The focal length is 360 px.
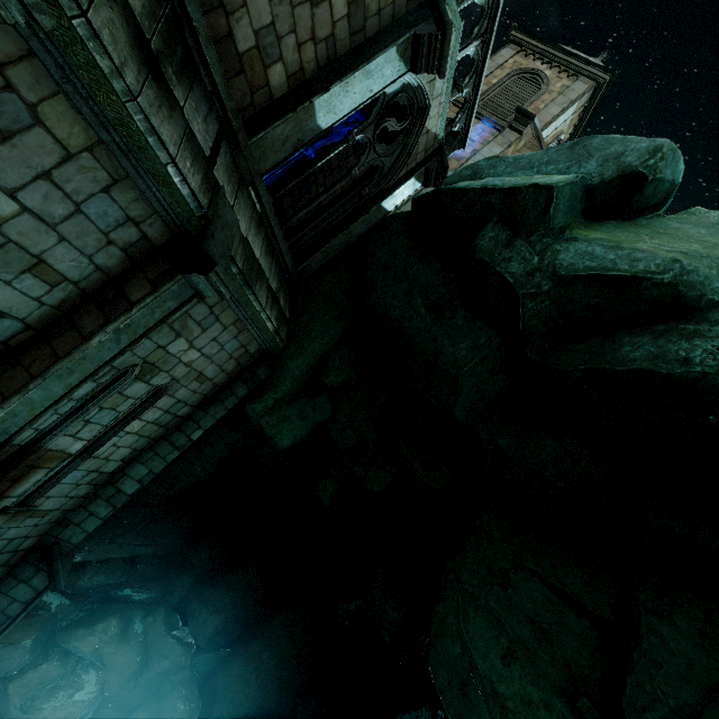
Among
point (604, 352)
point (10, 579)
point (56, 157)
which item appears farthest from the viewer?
point (10, 579)

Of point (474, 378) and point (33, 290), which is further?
point (474, 378)

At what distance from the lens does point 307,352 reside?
8430 mm

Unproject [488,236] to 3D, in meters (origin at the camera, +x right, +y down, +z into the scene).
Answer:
(2.17, -2.07, 6.06)

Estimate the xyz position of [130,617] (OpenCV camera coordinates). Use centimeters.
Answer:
(-851, 960, 1338)

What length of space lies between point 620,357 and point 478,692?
20.9ft

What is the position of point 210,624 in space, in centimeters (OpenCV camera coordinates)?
(-582, 1035, 1406)

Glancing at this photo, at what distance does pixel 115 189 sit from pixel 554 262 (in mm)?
5590

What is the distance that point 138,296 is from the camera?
4.41m

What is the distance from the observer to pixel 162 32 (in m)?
3.54

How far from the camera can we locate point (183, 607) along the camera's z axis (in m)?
14.4

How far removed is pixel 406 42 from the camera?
20.0ft

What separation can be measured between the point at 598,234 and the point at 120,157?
245 inches

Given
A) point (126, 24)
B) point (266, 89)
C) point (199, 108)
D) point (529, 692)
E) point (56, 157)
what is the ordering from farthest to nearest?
1. point (529, 692)
2. point (266, 89)
3. point (199, 108)
4. point (56, 157)
5. point (126, 24)

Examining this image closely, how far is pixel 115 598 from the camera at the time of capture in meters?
13.6

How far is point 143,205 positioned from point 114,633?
15419mm

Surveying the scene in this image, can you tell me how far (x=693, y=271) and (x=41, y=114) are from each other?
22.9 ft

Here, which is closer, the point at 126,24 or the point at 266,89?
the point at 126,24

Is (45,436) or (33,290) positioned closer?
(33,290)

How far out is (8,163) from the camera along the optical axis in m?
3.13

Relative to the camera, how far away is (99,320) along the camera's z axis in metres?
4.30

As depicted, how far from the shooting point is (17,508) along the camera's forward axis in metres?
6.00

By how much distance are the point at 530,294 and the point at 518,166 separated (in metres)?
3.31
